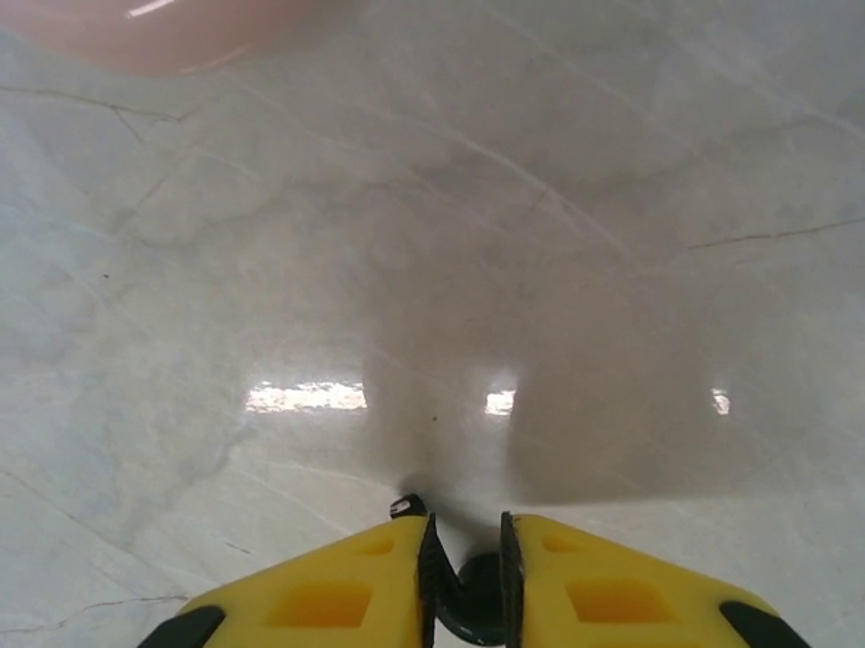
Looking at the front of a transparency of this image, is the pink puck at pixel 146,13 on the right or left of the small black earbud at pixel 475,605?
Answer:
left
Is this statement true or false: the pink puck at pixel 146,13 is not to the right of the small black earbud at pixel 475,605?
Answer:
true
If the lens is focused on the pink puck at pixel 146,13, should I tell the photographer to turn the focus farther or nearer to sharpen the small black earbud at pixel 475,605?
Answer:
farther
